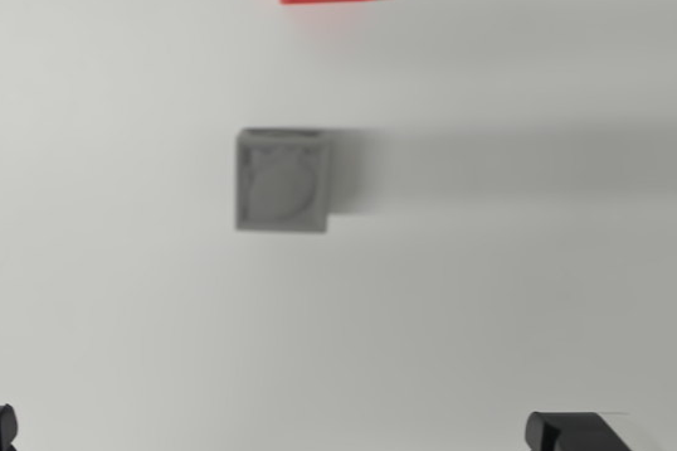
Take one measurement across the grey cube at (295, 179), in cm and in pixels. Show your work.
True size: about 5.2 cm
Opposite edges: (237, 178), (329, 181)
Apparent size = sqrt((329 - 237)^2 + (181 - 178)^2) = 92 px
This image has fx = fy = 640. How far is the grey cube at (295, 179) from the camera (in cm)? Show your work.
Depth = focal length * true size / apparent size = 640 * 5.2 / 92 = 36.2 cm
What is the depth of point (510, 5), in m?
0.377
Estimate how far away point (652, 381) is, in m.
0.445
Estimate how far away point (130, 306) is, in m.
0.435
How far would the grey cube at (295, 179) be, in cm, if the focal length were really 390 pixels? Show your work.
Depth = focal length * true size / apparent size = 390 * 5.2 / 92 = 22.0 cm
